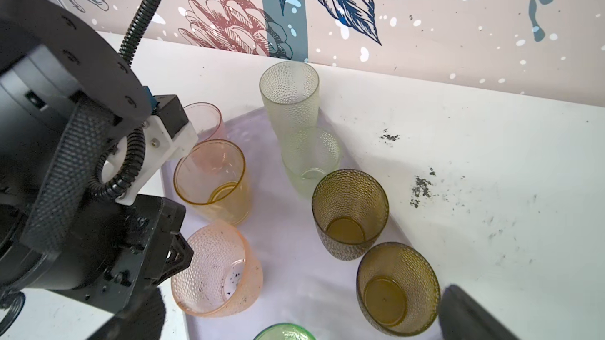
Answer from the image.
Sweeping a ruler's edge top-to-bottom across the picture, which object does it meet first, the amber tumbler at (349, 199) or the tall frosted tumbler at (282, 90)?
the tall frosted tumbler
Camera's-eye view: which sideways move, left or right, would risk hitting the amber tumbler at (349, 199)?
right
